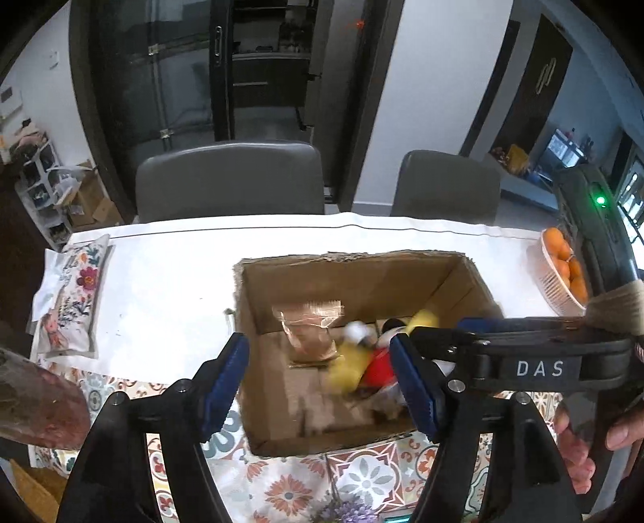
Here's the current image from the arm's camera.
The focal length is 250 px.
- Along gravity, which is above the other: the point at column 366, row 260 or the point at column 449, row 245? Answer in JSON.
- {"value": "point at column 366, row 260"}
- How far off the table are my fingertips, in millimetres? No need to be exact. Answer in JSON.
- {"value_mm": 182}
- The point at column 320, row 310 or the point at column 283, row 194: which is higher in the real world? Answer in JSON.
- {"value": "point at column 320, row 310"}
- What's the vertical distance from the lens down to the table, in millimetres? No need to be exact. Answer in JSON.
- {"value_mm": 309}
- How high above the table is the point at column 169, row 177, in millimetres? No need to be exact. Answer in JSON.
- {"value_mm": 73}
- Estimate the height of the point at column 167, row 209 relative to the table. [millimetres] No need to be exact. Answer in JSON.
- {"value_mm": 15}
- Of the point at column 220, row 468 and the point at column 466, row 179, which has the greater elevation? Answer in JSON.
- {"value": "point at column 466, row 179"}
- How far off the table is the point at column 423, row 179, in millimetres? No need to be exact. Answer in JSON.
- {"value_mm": 56}
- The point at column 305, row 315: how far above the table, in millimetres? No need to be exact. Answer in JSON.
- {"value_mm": 71}
